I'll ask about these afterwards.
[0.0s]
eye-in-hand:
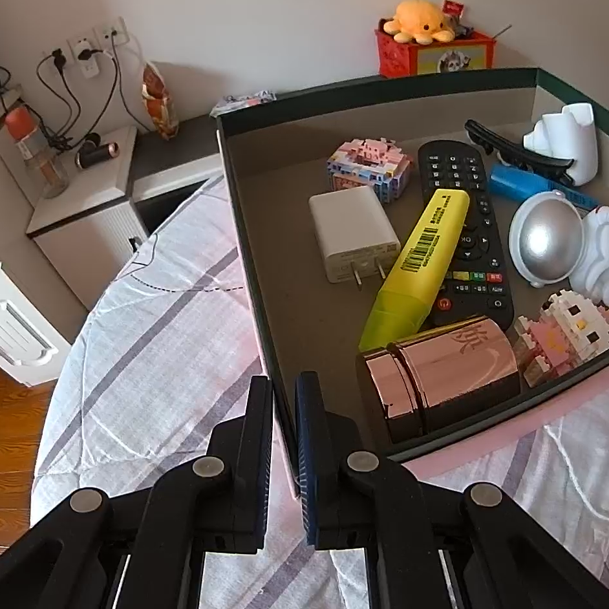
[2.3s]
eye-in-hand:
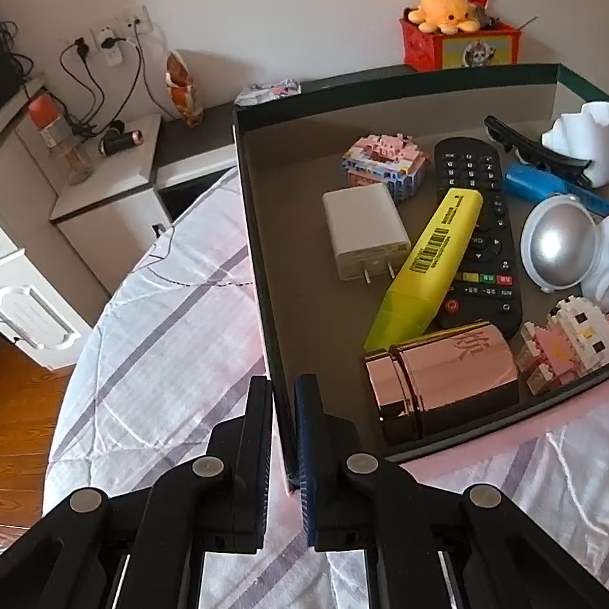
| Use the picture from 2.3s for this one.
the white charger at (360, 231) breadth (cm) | 4 |
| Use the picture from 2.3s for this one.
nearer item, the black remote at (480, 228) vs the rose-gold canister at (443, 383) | rose-gold canister |
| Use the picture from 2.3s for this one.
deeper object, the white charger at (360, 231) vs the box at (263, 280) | white charger |
